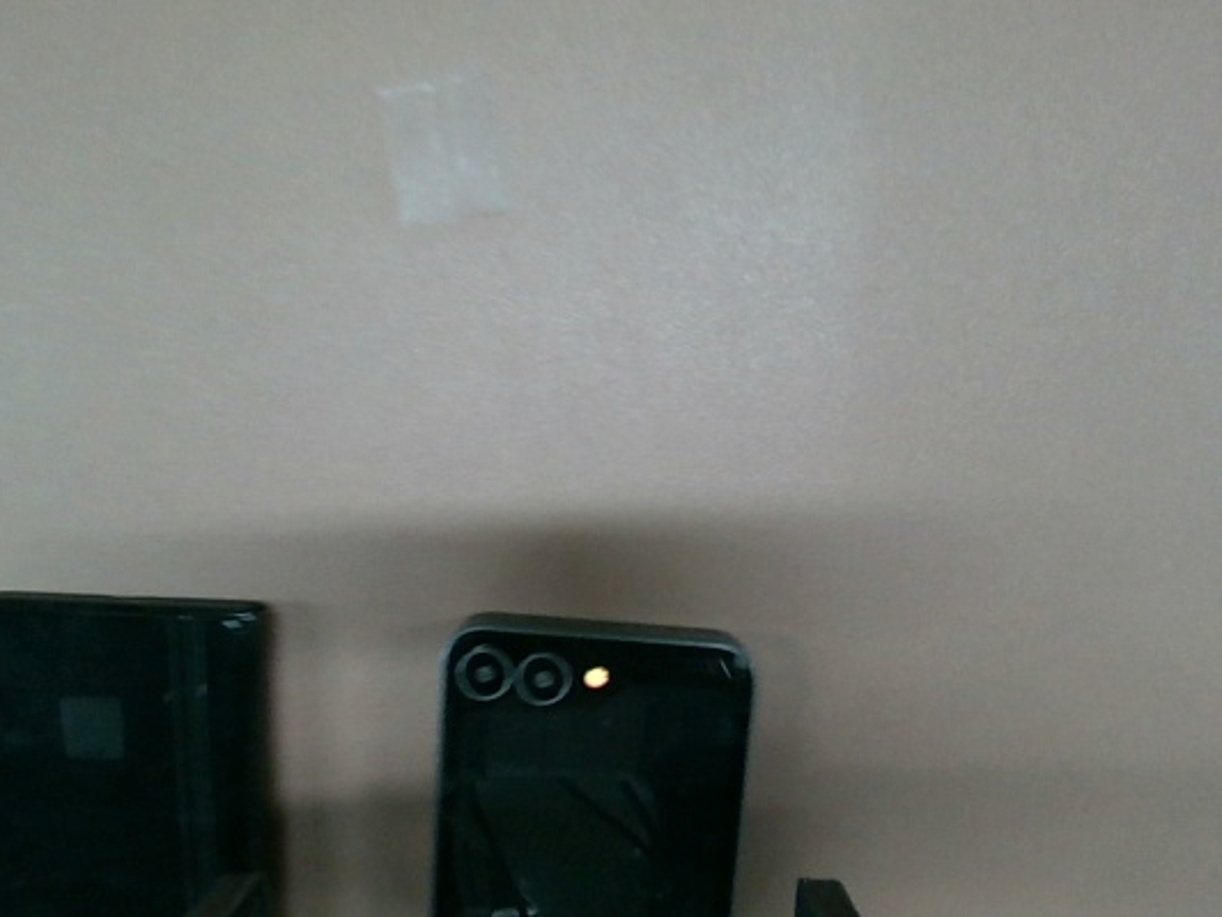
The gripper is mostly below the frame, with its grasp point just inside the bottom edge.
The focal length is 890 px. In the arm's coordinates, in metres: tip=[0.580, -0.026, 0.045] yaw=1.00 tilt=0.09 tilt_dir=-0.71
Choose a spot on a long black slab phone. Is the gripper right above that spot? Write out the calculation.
Long black slab phone: at (115, 803)
Spot straight below the gripper: (547, 806)
Offset right in the picture ≈ -0.102 m
Offset up in the picture ≈ -0.002 m
Picture right, in the arm's axes = (cos(yaw), sin(yaw)) = (cos(1.00), sin(1.00)) = (0.540, 0.841)
Picture up, in the arm's axes = (-sin(yaw), cos(yaw)) = (-0.841, 0.540)
Move = offset right × picture right + offset up × picture up = -0.102 × (0.540, 0.841) + (-0.002) × (-0.841, 0.540) = (-0.053, -0.087) m
Goal = tip + move = (0.580, -0.026) + (-0.053, -0.087) = (0.527, -0.113) m
Length of the move = √((-0.053)² + (-0.087)²) = 0.102 m
Lined up (within 0.02 m)? 0.102 ≥ 0.02, so no
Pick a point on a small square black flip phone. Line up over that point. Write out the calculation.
Small square black flip phone: at (589, 794)
Spot straight below the gripper: (547, 806)
Offset right in the picture ≈ 0.010 m
Offset up in the picture ≈ 0.003 m
Picture right, in the arm's axes = (cos(yaw), sin(yaw)) = (cos(1.00), sin(1.00)) = (0.540, 0.841)
Picture up, in the arm's axes = (-sin(yaw), cos(yaw)) = (-0.841, 0.540)
Move = offset right × picture right + offset up × picture up = 0.010 × (0.540, 0.841) + 0.003 × (-0.841, 0.540) = (0.003, 0.010) m
Goal = tip + move = (0.580, -0.026) + (0.003, 0.010) = (0.583, -0.016) m
Length of the move = √(0.003² + 0.010²) = 0.010 m
Lined up before moving (within 0.02 m)? 0.010 < 0.02, so yes
